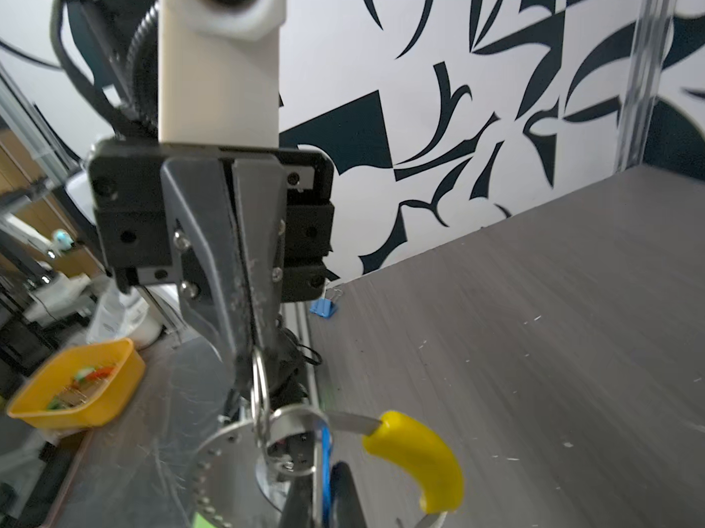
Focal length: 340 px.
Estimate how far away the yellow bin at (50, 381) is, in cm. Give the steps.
Actual size ≈ 25.4 cm
Edges: (12, 399), (141, 376)
Apparent size = √((141 − 12)² + (399 − 376)²) = 131 px
Depth = focal length × actual size / apparent size = 340 × 25.4 / 131 = 65.9 cm
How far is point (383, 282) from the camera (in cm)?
66.2
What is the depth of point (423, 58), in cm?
57.0
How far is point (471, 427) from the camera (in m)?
0.401
